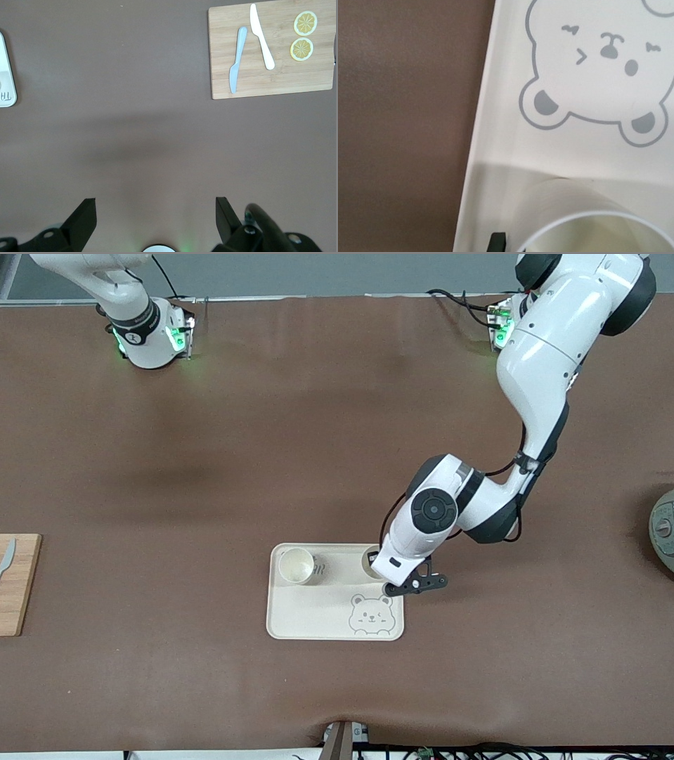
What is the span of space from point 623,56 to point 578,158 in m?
0.067

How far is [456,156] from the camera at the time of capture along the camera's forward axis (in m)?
0.189

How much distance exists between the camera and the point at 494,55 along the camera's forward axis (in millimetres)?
179

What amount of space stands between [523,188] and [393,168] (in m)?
0.078

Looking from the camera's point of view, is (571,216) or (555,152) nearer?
(571,216)

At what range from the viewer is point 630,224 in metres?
0.169

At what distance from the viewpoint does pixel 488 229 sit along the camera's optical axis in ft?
0.617

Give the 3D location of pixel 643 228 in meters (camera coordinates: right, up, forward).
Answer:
(0.071, -0.053, 0.153)

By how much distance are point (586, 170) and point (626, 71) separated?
65mm

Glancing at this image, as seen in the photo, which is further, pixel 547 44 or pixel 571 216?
pixel 547 44

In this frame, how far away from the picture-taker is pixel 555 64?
0.182 meters

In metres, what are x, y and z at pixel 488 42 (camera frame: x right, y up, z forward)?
(-0.010, 0.048, 0.183)

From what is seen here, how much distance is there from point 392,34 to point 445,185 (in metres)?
0.092

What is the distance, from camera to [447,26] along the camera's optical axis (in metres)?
0.182

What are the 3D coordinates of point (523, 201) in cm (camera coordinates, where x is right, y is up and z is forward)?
(1.1, -4.5, 18.3)

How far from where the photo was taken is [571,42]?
18.1 centimetres

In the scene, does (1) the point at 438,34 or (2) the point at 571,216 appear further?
(1) the point at 438,34

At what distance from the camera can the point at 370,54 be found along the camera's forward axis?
0.182 metres

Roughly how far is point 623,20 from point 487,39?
8.0 centimetres

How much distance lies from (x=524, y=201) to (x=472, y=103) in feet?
0.216

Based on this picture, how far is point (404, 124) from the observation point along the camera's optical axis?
0.611 feet
